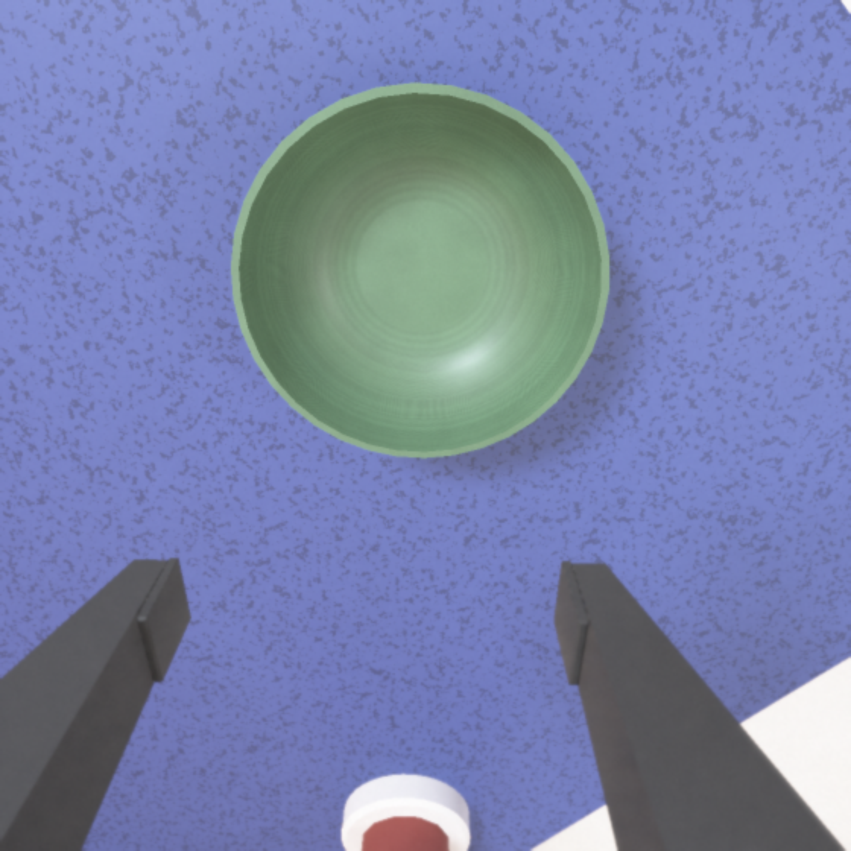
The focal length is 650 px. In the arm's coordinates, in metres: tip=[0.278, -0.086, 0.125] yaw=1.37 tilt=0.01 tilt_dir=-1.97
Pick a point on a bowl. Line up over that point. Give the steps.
Bowl: at (420, 269)
Going straight down, the gripper lands at: (406, 304)
Offset right in the image ≈ 0.006 m
Offset up in the image ≈ 0.016 m
Image right, in the arm's axes = (cos(yaw), sin(yaw)) = (cos(1.37), sin(1.37)) = (0.199, 0.980)
Image up, in the arm's axes = (-sin(yaw), cos(yaw)) = (-0.980, 0.199)
Move = offset right · image right + offset up · image up = 0.006 · (0.199, 0.980) + 0.016 · (-0.980, 0.199) = (-0.014, 0.009) m
Goal = tip + move = (0.278, -0.086) + (-0.014, 0.009) = (0.264, -0.077) m
Length of the move = √((-0.014)² + 0.009²) = 0.017 m
Lined up to begin with (within 0.02 m)? 0.017 < 0.02, so yes
